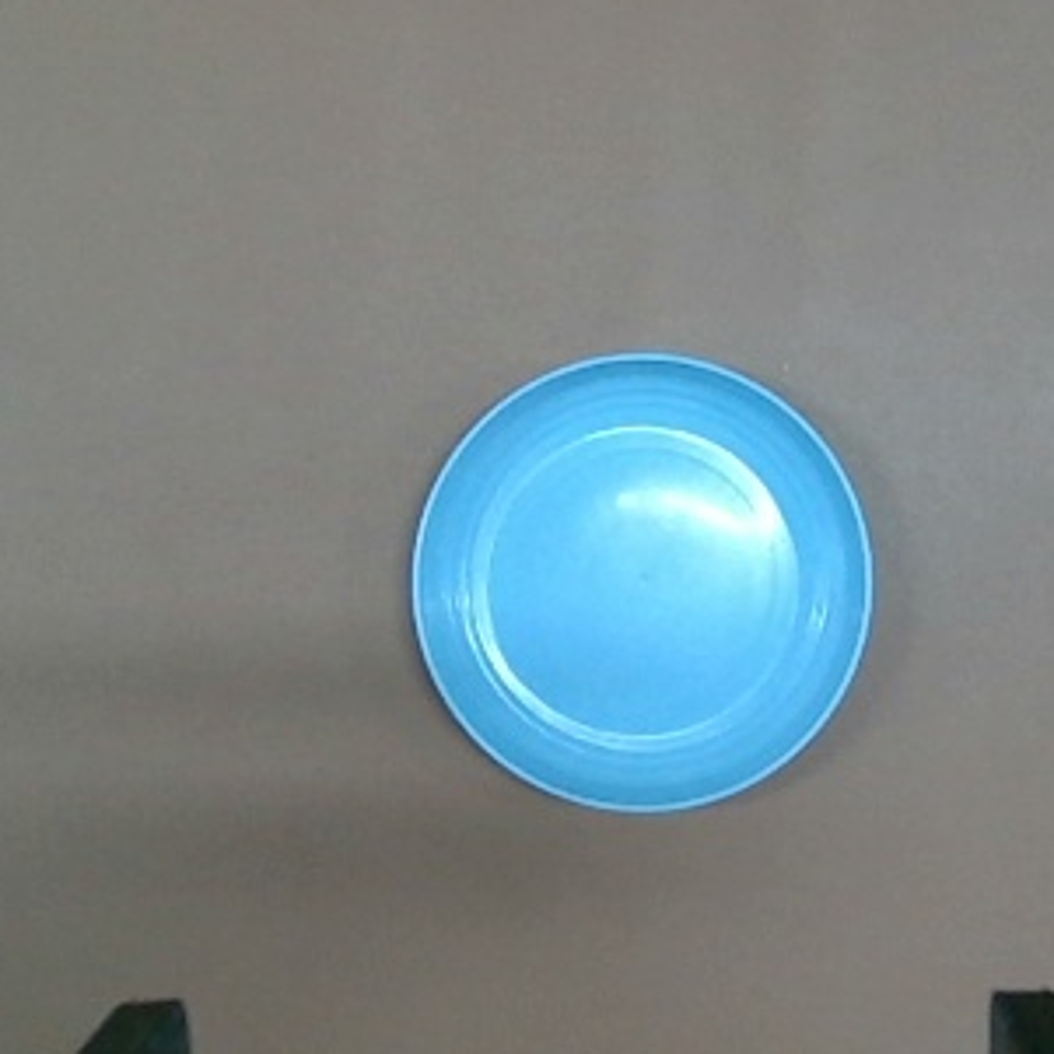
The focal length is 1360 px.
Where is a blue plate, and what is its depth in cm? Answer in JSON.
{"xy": [639, 583], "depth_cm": 60.2}
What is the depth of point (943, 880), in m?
0.605
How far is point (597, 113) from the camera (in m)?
0.608
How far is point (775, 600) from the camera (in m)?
0.601
